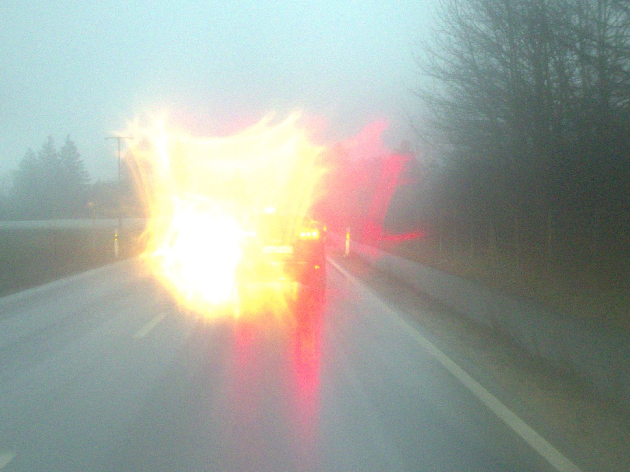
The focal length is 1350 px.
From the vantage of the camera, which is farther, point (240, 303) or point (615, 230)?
point (615, 230)

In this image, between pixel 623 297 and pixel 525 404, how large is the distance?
17.1 meters

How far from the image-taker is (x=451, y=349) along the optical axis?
15097 millimetres

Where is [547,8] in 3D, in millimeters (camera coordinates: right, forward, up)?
(5814, 33897, 5667)

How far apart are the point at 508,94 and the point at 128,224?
1775 centimetres

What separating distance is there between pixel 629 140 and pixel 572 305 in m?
7.69

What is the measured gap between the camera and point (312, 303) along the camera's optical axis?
23548 mm

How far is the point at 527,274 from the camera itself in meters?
35.0

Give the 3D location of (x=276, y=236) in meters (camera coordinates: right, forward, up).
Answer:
(-0.66, 23.32, 0.00)

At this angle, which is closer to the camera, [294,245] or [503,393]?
[503,393]

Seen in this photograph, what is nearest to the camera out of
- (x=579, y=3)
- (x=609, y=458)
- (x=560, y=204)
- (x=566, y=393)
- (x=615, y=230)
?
(x=609, y=458)

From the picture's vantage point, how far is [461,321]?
68.6 ft

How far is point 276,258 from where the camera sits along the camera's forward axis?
23385 mm

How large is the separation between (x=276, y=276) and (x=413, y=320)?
4922 millimetres

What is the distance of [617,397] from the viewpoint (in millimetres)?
11761

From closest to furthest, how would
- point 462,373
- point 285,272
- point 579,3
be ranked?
point 462,373 → point 285,272 → point 579,3

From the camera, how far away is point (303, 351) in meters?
23.6

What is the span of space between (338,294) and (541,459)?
47.9 feet

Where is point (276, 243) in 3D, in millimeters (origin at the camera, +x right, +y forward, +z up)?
(-663, 23385, -126)

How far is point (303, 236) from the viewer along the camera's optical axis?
76.7 ft

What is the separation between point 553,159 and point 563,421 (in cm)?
2714

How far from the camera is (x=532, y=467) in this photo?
8.47 m

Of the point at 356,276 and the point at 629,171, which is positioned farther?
the point at 629,171
